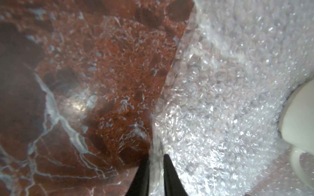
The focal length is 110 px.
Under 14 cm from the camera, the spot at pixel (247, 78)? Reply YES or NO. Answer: YES
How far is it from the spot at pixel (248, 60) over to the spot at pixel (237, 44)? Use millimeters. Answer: 19 mm
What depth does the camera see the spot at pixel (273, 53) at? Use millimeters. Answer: 105 mm
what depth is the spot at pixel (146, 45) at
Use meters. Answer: 0.071 m
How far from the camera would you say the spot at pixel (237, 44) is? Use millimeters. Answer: 90 mm
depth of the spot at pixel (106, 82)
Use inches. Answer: 2.7 in
